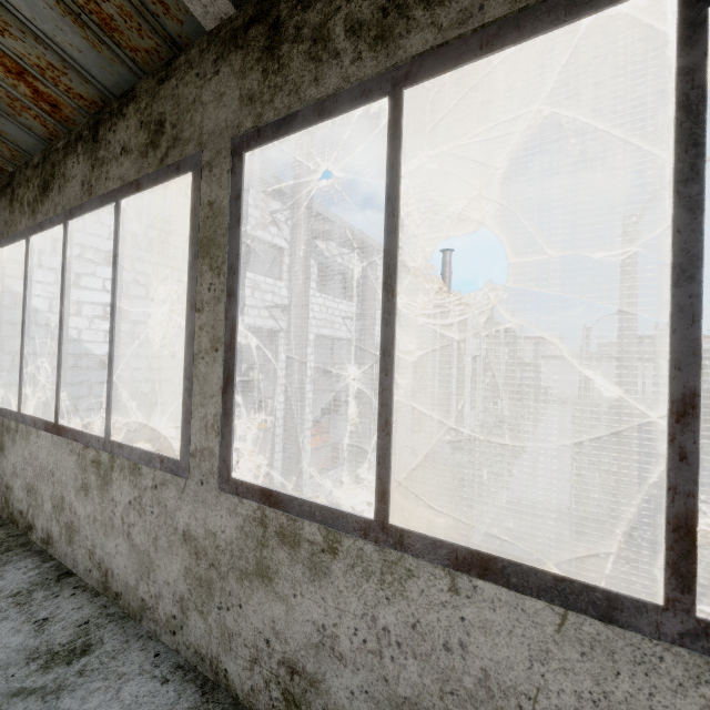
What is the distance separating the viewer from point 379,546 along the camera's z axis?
112 cm

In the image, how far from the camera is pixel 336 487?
1377 cm

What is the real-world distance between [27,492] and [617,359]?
8.56m

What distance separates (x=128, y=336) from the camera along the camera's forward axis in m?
7.21

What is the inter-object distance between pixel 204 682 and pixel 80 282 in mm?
7174

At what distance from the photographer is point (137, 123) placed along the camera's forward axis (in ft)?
6.49

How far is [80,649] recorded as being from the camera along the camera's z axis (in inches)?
64.7

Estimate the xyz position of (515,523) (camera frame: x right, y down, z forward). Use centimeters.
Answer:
(620, 650, 1373)

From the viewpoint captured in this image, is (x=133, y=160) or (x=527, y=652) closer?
(x=527, y=652)

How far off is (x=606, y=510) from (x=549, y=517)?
2.98 m

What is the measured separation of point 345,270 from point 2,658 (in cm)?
1329

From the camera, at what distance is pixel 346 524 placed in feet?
3.92

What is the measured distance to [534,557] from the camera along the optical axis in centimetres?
1130

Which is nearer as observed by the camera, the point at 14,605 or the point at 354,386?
the point at 14,605

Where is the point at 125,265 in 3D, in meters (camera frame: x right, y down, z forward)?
(-4.61, -1.80, 7.14)

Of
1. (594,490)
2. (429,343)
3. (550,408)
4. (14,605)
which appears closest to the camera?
(14,605)

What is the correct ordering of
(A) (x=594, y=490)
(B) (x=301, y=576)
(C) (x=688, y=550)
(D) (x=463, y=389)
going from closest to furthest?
(C) (x=688, y=550), (B) (x=301, y=576), (A) (x=594, y=490), (D) (x=463, y=389)

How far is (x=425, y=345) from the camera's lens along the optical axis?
2167cm

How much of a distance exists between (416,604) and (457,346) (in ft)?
82.4

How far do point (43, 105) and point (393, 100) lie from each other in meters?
2.57

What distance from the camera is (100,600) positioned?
1971mm

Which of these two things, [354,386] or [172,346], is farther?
[354,386]

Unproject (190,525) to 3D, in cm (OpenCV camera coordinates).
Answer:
(-75, 78, 162)
